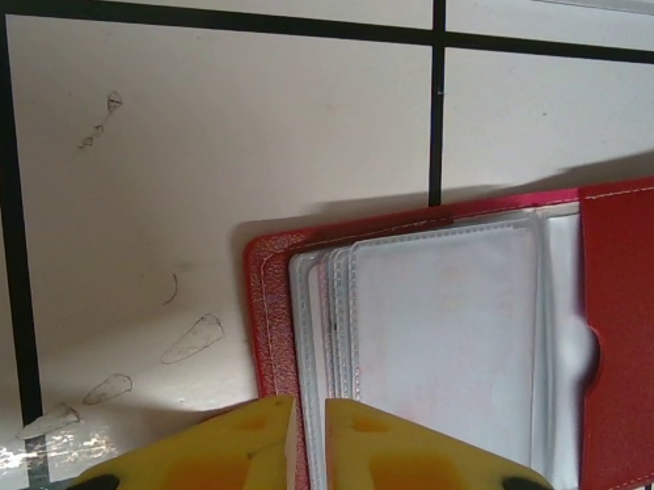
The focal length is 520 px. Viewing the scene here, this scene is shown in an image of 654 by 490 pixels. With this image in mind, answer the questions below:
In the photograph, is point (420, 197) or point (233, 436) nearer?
point (233, 436)

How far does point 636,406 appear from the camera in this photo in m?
0.173

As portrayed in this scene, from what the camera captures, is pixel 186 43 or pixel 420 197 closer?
pixel 186 43

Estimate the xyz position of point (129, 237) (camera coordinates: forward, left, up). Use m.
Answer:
(0.108, 0.042, 0.002)

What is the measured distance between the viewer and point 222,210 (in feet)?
0.380

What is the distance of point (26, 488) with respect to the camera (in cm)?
10.8

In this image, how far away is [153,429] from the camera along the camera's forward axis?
117 mm

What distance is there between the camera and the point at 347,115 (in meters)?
0.125

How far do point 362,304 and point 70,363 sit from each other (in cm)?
6.7

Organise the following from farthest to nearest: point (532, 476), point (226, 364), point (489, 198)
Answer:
point (489, 198)
point (226, 364)
point (532, 476)

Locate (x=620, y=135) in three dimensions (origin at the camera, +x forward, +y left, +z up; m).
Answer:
(0.165, -0.092, 0.034)

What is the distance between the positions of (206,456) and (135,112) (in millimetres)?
70

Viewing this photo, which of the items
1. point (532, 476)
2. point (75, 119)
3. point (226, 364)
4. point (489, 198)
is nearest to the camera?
point (532, 476)

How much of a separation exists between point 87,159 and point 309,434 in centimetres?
8.1

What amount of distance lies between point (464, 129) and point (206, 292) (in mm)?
80

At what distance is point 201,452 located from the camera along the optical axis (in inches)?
2.76

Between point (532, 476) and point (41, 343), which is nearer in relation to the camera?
point (532, 476)

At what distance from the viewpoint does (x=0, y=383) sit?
0.102 m

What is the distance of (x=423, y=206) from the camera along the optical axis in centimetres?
13.9

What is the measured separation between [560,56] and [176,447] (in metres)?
0.144

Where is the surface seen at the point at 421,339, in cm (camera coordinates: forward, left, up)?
(13.6, -2.4, -2.4)

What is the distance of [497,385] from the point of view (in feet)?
0.488

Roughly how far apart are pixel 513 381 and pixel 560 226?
0.047 m
